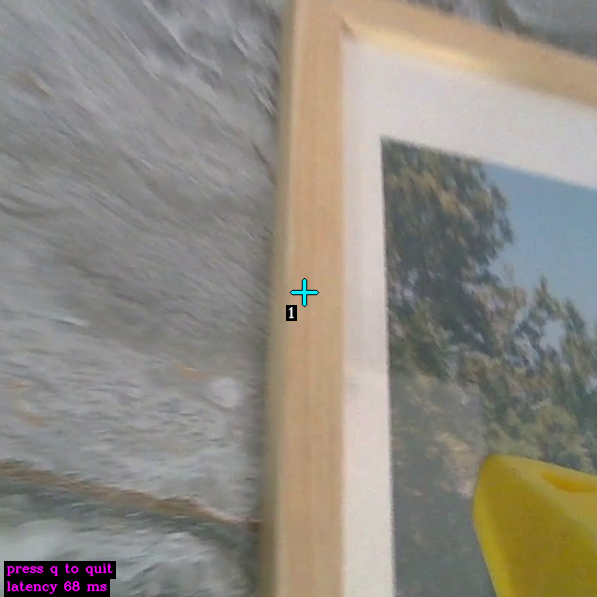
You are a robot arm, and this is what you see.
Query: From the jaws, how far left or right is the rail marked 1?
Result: Right: 0.028 m.
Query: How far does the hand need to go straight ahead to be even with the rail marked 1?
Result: 0.108 m.
